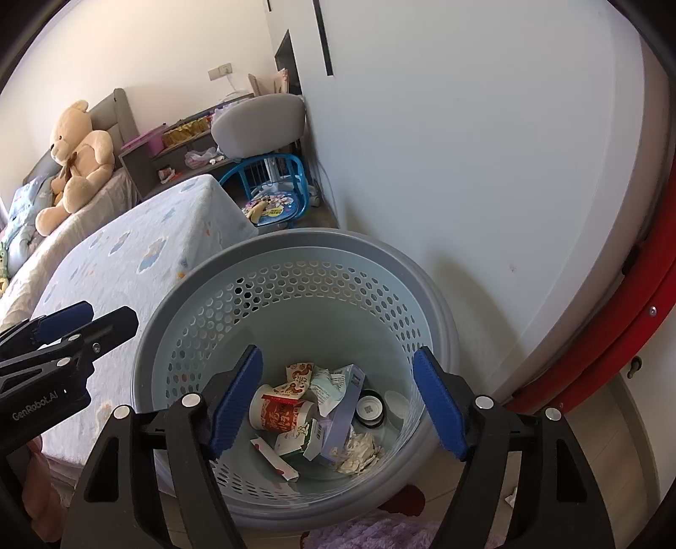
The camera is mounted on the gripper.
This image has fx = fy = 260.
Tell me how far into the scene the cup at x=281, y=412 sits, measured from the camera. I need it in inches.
It's about 12.0 inches away.
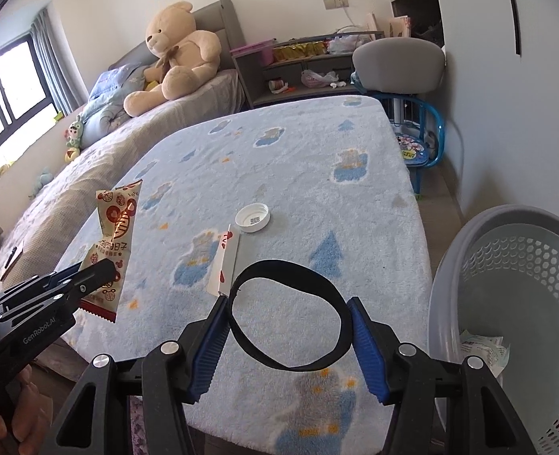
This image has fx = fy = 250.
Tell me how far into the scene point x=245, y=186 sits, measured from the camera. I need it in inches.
It's about 13.6 inches away.
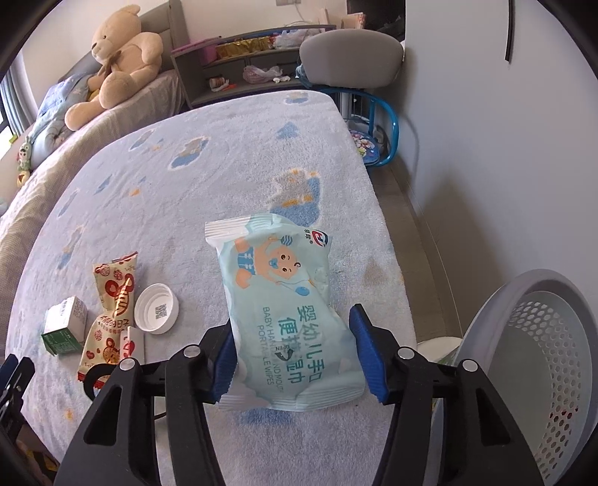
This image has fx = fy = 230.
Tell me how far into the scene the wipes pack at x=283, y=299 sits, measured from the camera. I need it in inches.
It's about 4.1 inches away.
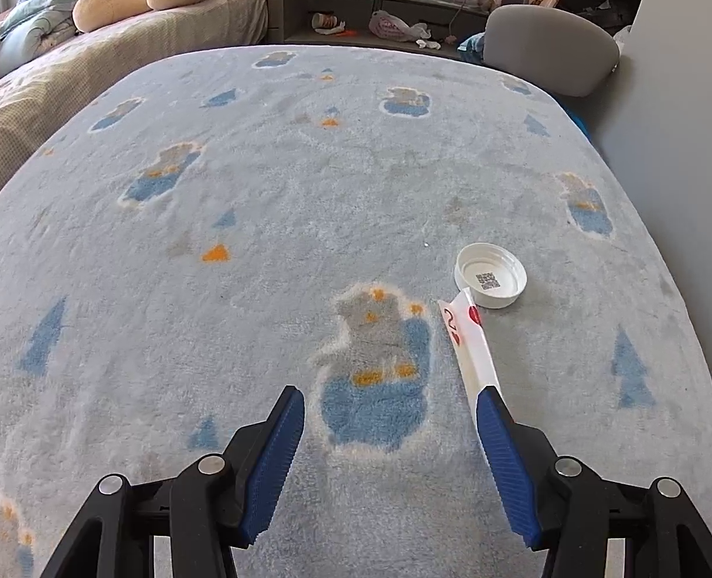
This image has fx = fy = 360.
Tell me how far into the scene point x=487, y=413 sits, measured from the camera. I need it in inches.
It's about 4.1 inches away.
